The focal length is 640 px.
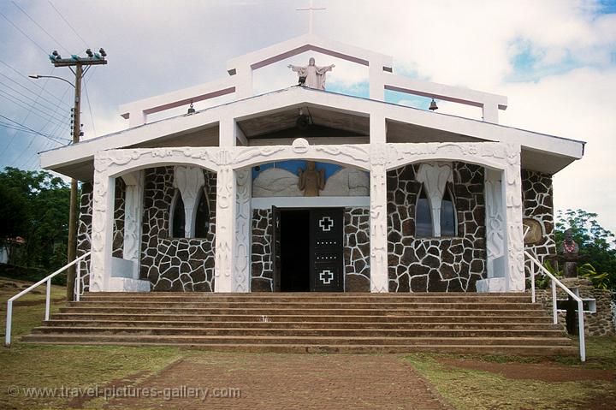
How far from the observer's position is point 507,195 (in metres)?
13.1

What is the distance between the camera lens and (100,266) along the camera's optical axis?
13492 mm

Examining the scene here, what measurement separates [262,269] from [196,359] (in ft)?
22.7

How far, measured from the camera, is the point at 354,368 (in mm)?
8664

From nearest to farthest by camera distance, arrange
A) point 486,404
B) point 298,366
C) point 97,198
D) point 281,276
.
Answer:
1. point 486,404
2. point 298,366
3. point 97,198
4. point 281,276

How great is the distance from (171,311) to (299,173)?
5.89m

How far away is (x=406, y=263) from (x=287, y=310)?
5.06m

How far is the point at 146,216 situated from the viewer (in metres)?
16.5

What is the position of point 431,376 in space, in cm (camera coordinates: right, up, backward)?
(157, -217, -816)

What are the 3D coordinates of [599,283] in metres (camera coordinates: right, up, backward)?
(6.70, -1.81, -14.80)

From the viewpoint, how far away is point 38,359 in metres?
9.16

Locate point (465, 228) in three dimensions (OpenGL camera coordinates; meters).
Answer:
(3.89, -0.59, -15.86)

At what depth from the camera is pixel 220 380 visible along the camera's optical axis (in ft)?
25.4

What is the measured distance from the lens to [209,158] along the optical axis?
13.9 m

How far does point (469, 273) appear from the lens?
51.3 feet

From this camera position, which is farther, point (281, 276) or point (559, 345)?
point (281, 276)

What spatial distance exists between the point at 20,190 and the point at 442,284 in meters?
31.3

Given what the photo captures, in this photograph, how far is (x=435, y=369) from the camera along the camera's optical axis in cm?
870

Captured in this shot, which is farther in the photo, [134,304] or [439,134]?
[439,134]

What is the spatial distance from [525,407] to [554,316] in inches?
200

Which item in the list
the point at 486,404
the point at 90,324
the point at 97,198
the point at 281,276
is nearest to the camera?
the point at 486,404

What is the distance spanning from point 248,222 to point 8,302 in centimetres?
648

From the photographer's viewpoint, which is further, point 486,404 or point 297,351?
point 297,351
